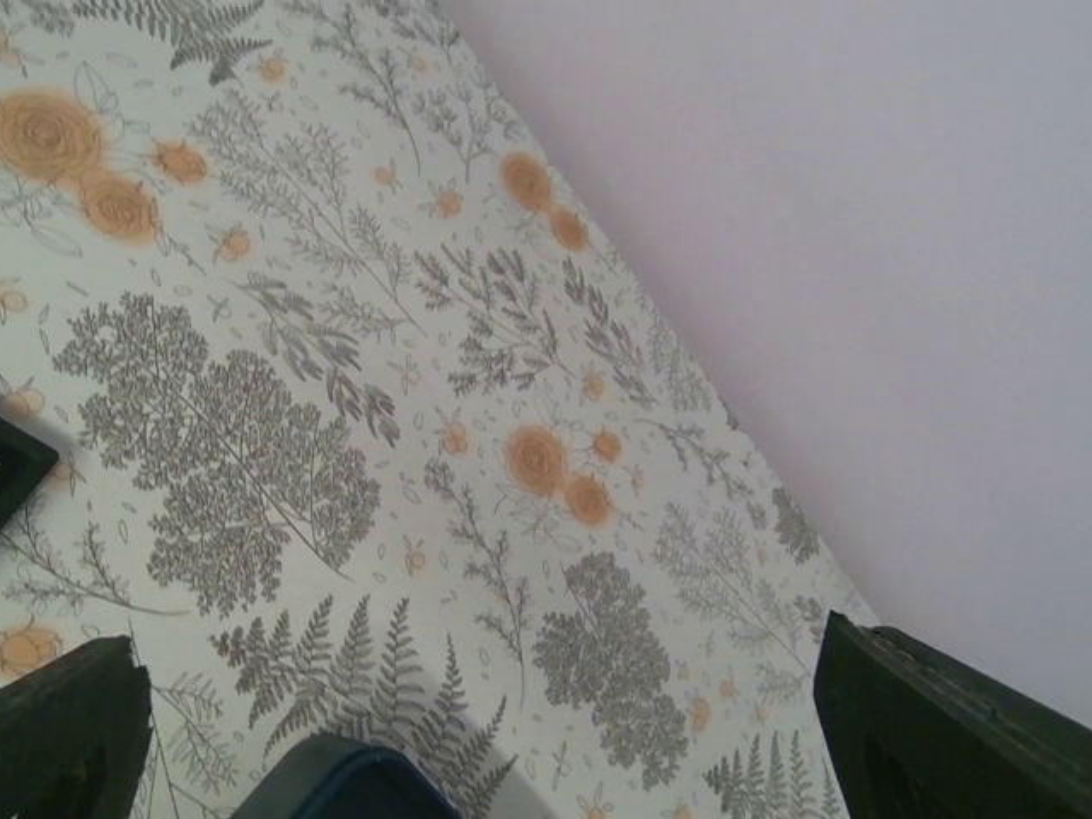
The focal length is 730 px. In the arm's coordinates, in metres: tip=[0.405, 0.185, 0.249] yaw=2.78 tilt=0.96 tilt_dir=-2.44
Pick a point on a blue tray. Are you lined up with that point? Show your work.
Blue tray: pixel (338, 787)
Going straight down, the gripper lands at: (159, 681)
Error right in the picture ≈ 0.053 m
Error up in the picture ≈ -0.036 m
Picture right, in the arm's axes = (cos(yaw), sin(yaw)) = (cos(2.78), sin(2.78)) = (-0.935, 0.354)
Picture up, in the arm's axes = (-sin(yaw), cos(yaw)) = (-0.354, -0.935)
Move = error right * picture right + error up * picture up = 0.053 * (-0.935, 0.354) + (-0.036) * (-0.354, -0.935) = (-0.037, 0.052) m
Target = tip + move = (0.405, 0.185) + (-0.037, 0.052) = (0.368, 0.237) m
Distance to move = sqrt((-0.037)^2 + 0.052^2) = 0.064 m
Lined up (within 0.02 m)? 0.064 >= 0.02, so no
